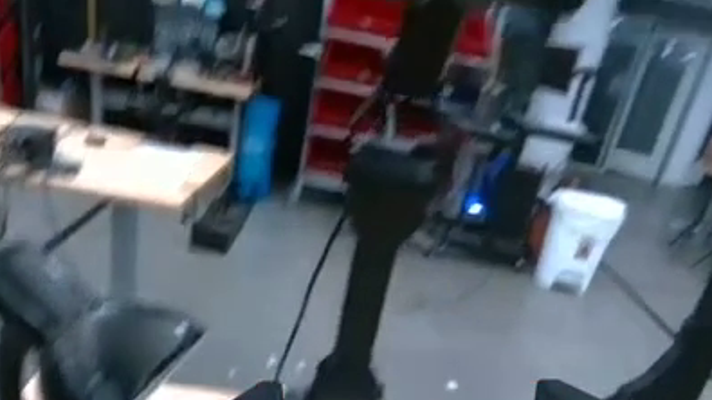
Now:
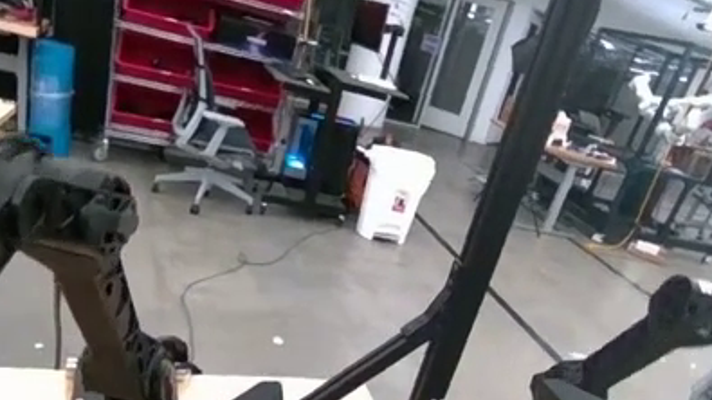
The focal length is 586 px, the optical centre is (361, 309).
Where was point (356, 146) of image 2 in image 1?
[537, 191]
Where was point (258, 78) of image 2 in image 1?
[442, 126]
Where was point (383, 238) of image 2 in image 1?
[563, 286]
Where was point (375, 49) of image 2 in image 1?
[563, 93]
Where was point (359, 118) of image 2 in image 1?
[543, 162]
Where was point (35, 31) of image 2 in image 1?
[247, 95]
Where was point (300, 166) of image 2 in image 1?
[479, 211]
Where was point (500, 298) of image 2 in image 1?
hidden
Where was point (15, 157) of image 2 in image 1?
moved
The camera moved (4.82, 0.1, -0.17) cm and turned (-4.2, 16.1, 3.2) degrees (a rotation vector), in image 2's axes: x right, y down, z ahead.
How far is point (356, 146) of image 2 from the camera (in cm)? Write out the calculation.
Same point in image 1: (537, 191)
Lens distortion: small
Corrected for the turn = (537, 191) rotated by (4.2, -16.1, -3.2) degrees = (361, 146)
Parallax in x = 361 - 356 = 5 px, too small to triangulate
Depth by eye ≈ 400.7 cm
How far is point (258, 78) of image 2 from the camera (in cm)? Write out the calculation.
Same point in image 1: (442, 126)
Lens distortion: small
Corrected for the turn = (442, 126) rotated by (4.2, -16.1, -3.2) degrees = (264, 77)
Parallax in x = 264 - 258 = 6 px, too small to triangulate
Depth by eye ≈ 384.1 cm
